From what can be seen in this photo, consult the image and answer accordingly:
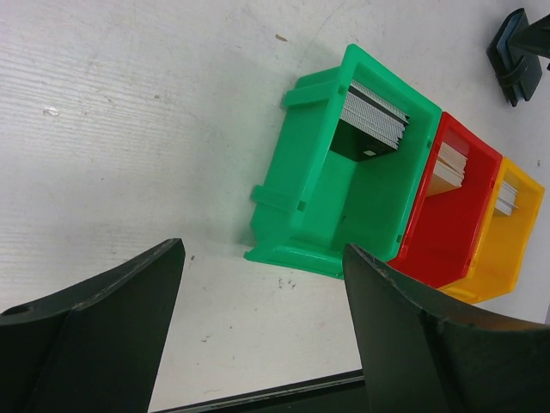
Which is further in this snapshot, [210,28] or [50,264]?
[210,28]

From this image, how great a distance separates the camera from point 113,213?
10.02 inches

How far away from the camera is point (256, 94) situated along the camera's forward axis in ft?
0.971

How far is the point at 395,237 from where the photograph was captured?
0.298m

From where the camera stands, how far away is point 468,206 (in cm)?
37.3

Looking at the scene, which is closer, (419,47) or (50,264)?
(50,264)

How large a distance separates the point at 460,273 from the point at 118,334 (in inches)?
14.57

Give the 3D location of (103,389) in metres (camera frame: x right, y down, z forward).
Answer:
(-0.042, 0.045, 0.083)

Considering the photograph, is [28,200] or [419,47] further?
[419,47]

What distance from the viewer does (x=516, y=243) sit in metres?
0.433

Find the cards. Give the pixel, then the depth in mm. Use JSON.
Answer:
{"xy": [377, 113], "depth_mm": 295}

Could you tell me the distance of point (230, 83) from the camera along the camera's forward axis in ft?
0.928

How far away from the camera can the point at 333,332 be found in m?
0.391

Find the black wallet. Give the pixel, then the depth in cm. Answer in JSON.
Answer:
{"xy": [515, 52], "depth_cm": 44.2}

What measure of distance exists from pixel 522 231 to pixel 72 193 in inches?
19.78

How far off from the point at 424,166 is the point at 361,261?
217 mm

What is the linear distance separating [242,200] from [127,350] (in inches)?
8.50

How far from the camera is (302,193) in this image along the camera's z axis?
0.794ft

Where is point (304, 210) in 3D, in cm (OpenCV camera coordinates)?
(2.3, 0.0, 24.5)
